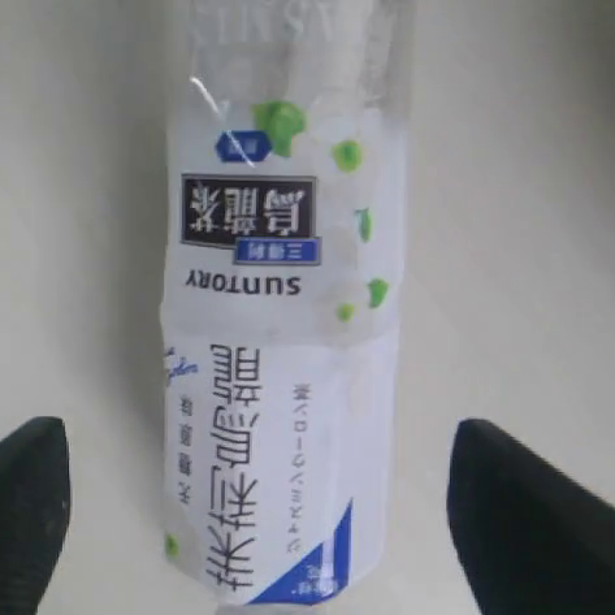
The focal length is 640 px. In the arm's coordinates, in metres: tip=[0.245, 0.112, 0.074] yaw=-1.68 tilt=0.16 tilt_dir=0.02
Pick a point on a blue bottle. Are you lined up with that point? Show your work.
Blue bottle: pixel (280, 353)
Spot straight below the gripper: (256, 405)
Offset right in the picture ≈ 0.005 m
Offset up in the picture ≈ 0.013 m
Picture right, in the arm's axes = (cos(yaw), sin(yaw)) = (cos(-1.68), sin(-1.68)) = (-0.109, -0.994)
Picture up, in the arm's axes = (-sin(yaw), cos(yaw)) = (0.994, -0.109)
Move = offset right * picture right + offset up * picture up = 0.005 * (-0.109, -0.994) + 0.013 * (0.994, -0.109) = (0.012, -0.006) m
Goal = tip + move = (0.245, 0.112) + (0.012, -0.006) = (0.257, 0.106) m
Distance to move = sqrt(0.012^2 + (-0.006)^2) = 0.013 m
Lined up (within 0.02 m)? 0.013 < 0.02, so yes
